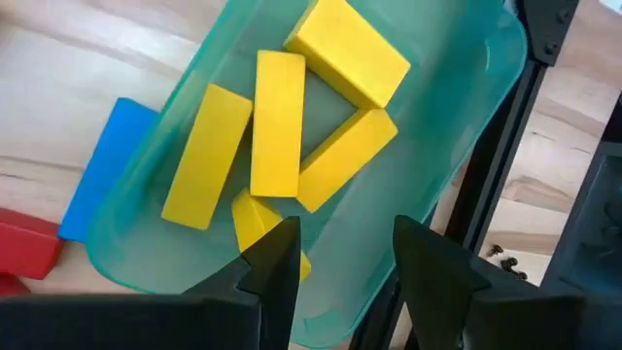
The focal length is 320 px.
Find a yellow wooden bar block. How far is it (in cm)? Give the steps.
Pixel: (279, 88)
Edges: (273, 195), (281, 53)
Apparent size = √((281 - 273)² + (195 - 53)²) = 142 px
Physical size ≈ 7.2 cm
Distance = focal length × physical size / apparent size = 320 × 7.2 / 142 = 16.2 cm
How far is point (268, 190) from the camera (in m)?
0.16
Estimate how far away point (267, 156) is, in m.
0.16
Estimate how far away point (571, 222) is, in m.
1.30
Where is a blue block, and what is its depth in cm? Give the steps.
Pixel: (132, 117)
Edges: (71, 239), (139, 104)
Apparent size = √((139 - 71)² + (239 - 104)²) = 151 px
Physical size ≈ 7.5 cm
Distance = focal length × physical size / apparent size = 320 × 7.5 / 151 = 15.9 cm
